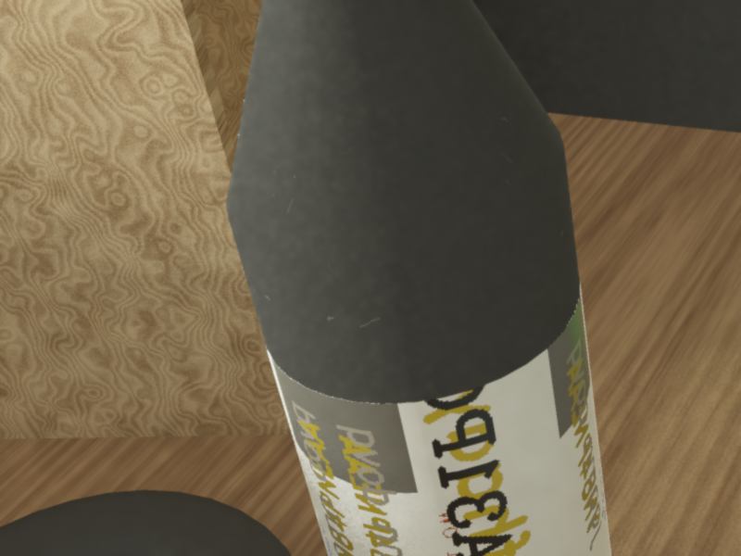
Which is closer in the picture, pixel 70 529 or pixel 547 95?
pixel 70 529

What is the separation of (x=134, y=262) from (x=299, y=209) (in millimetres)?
226

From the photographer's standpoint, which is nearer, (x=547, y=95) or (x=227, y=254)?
(x=227, y=254)

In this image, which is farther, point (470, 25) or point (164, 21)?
point (164, 21)

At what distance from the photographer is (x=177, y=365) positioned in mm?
482

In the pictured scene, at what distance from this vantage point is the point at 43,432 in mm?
519

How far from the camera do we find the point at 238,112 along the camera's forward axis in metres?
0.737

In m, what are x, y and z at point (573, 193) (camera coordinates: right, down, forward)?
(0.101, -0.042, 0.605)

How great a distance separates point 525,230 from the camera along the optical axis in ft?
0.811

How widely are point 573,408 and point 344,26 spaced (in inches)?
4.19

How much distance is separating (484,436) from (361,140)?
0.242ft

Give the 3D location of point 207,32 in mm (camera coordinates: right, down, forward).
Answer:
(-95, -144, 713)

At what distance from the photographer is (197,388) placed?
488mm

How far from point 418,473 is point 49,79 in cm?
22.0

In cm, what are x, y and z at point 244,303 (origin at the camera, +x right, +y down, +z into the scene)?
(-4.8, 1.0, 45.7)

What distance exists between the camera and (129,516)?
1.476 ft

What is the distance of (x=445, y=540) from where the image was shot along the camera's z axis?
0.923 ft

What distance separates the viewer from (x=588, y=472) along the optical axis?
297mm

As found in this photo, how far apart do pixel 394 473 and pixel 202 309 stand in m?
0.206

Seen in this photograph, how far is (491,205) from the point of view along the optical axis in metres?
0.241

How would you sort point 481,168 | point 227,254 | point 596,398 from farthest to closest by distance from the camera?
point 596,398 → point 227,254 → point 481,168

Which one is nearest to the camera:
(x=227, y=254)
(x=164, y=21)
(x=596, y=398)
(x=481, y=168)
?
(x=481, y=168)

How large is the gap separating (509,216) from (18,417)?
335 mm
